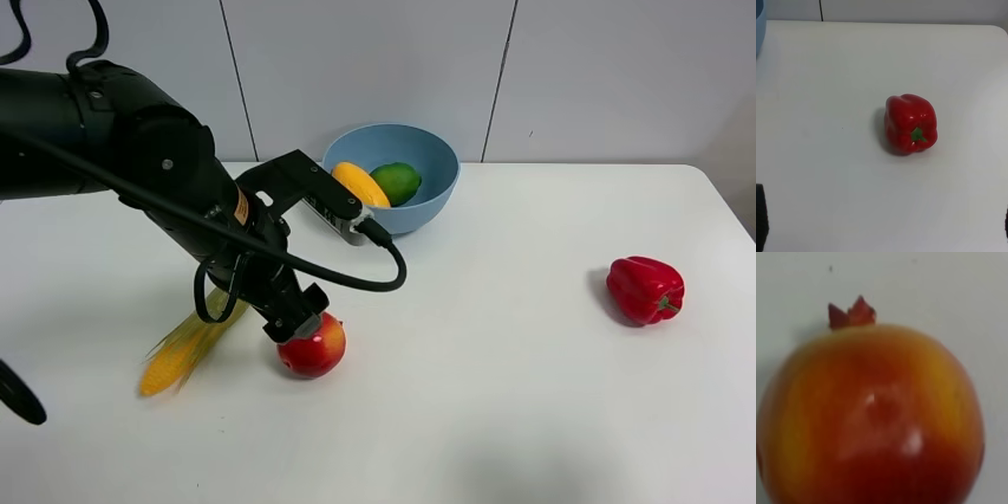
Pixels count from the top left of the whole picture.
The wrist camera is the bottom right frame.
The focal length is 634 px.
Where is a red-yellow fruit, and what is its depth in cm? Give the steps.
Pixel: (870, 437)
Edge pixels: (778, 371), (963, 501)
Apparent size = sqrt((963 - 778)^2 + (501 - 371)^2) = 226 px
Physical size ≈ 7.0 cm
Depth = focal length * physical size / apparent size = 634 * 7.0 / 226 = 19.6 cm
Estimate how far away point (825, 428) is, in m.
0.18
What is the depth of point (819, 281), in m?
0.25
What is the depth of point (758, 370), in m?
0.25
